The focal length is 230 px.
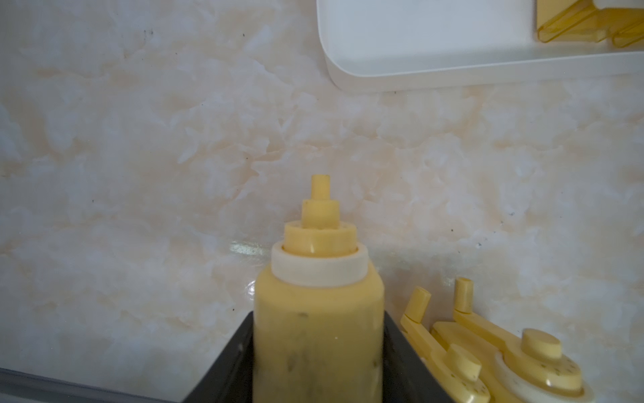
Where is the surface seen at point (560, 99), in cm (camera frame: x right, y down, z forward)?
(18.1, -6.8, 16.9)

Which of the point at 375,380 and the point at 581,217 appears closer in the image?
the point at 375,380

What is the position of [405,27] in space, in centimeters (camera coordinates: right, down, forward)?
(6.4, -11.8, 16.8)

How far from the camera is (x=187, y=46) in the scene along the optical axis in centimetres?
17.1

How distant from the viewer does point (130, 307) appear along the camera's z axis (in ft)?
0.571

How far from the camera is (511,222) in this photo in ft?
0.557

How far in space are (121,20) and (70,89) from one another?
63mm

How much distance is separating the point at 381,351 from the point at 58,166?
0.253 m

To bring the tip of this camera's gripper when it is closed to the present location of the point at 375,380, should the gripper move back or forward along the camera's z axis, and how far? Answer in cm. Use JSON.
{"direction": "back", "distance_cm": 2.2}

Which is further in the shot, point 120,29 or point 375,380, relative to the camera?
point 120,29

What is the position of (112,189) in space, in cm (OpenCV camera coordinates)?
(-15.9, -0.5, 17.3)

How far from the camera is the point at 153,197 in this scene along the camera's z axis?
0.567ft

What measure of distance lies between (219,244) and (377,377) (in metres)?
0.139

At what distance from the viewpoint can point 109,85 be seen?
0.566 ft

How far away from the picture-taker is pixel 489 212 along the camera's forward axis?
0.170 m

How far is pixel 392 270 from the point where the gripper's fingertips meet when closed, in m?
0.094

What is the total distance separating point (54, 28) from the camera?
172 mm

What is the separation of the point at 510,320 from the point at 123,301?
29.6 centimetres

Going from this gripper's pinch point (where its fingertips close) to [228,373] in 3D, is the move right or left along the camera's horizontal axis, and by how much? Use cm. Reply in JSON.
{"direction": "left", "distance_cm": 2.6}

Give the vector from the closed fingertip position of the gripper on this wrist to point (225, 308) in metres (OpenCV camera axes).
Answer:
(-0.072, 0.030, 0.077)

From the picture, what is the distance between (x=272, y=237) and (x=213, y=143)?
0.080m

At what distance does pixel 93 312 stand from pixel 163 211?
0.092 meters

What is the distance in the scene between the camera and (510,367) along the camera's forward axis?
0.363 ft

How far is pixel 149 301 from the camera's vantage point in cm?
17.4
